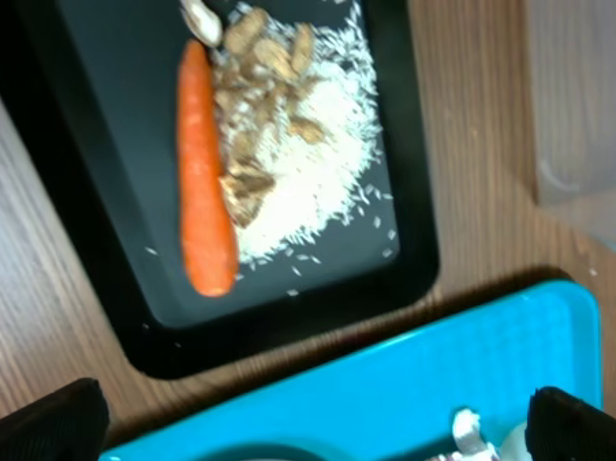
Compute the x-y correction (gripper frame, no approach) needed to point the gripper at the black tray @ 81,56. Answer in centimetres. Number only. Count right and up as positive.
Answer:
-11.9, 6.1
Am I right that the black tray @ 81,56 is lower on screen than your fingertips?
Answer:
no
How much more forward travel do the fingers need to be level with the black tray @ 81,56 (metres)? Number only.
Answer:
0.169
